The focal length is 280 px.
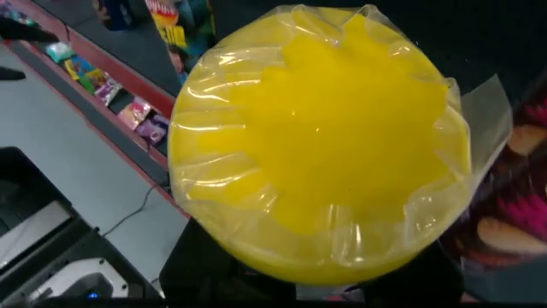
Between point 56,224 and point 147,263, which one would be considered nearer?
point 56,224

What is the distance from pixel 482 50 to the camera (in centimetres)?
39.0

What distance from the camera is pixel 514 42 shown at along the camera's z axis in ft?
1.197

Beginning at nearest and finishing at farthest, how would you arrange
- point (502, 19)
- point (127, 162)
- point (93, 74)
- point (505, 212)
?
point (505, 212), point (502, 19), point (93, 74), point (127, 162)

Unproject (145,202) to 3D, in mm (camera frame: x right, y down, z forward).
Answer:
(-609, 233, 1356)

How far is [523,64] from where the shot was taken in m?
0.372

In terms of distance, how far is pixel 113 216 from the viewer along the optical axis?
4.404 ft

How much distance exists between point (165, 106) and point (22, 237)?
308mm

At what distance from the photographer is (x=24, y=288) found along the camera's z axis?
0.422 m

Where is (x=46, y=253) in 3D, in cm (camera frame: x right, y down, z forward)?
(-35.9, 15.9, 44.6)

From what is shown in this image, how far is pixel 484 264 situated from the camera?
25.1 centimetres

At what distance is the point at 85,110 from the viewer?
5.320 ft

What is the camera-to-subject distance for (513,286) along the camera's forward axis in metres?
0.269

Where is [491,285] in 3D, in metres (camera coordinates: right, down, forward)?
(0.215, 0.128, 0.271)

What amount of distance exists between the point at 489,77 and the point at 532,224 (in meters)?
0.296

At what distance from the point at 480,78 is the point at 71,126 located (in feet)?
6.376

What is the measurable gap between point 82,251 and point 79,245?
15mm

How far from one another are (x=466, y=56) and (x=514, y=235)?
30.1cm

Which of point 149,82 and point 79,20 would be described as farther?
point 79,20

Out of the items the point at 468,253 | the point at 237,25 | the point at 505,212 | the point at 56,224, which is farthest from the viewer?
the point at 237,25

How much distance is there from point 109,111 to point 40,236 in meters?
0.690

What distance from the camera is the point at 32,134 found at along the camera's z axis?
164.8cm
